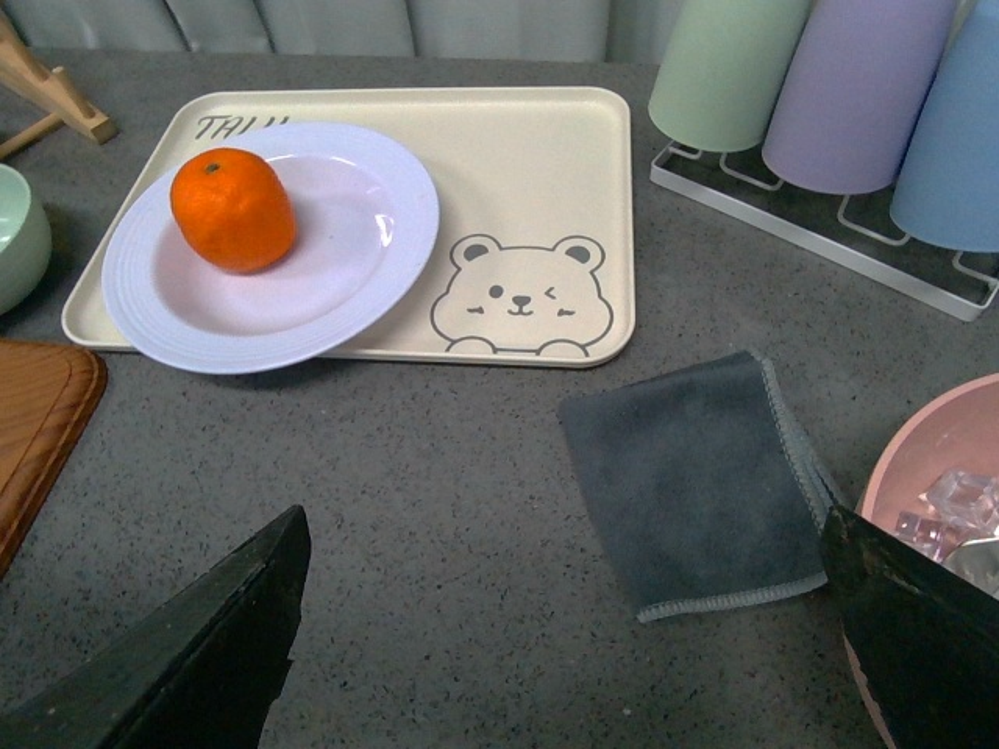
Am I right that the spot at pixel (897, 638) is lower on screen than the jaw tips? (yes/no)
Yes.
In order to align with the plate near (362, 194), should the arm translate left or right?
Left.
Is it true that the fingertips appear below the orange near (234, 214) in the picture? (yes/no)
Yes.
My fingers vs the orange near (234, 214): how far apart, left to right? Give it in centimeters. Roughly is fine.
Left: 17 centimetres.
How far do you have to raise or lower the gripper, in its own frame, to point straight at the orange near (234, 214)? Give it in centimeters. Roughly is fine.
Down: 3 centimetres.
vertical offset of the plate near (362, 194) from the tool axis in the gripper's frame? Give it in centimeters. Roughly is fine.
Down: 4 centimetres.
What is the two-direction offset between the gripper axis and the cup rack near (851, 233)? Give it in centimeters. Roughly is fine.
Right: 22 centimetres and down: 5 centimetres.
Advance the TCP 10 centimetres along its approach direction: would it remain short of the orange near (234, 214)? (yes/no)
Yes.
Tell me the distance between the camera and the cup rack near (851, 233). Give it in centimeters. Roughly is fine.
40 centimetres.
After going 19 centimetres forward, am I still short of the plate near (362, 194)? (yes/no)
Yes.
